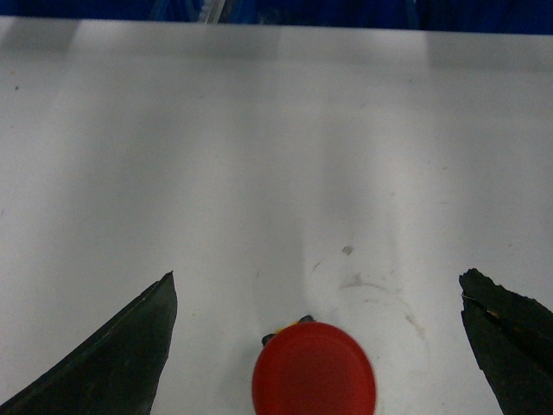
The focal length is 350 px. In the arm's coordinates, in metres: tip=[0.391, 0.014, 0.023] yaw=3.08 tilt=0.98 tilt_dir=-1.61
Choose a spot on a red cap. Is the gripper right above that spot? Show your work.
Red cap: at (314, 370)
Where the gripper would land: (310, 329)
Error right in the picture ~ -0.001 m
Error up in the picture ~ -0.020 m
Picture right, in the arm's axes = (cos(yaw), sin(yaw)) = (cos(3.08), sin(3.08)) = (-0.998, 0.062)
Picture up, in the arm's axes = (-sin(yaw), cos(yaw)) = (-0.062, -0.998)
Move = error right * picture right + error up * picture up = -0.001 * (-0.998, 0.062) + (-0.020) * (-0.062, -0.998) = (0.002, 0.020) m
New position = tip + move = (0.391, 0.014) + (0.002, 0.020) = (0.393, 0.034) m
Distance to move = sqrt(0.002**2 + 0.020**2) = 0.02010 m
Lined up (within 0.02 m)? 0.02010 >= 0.02, so no
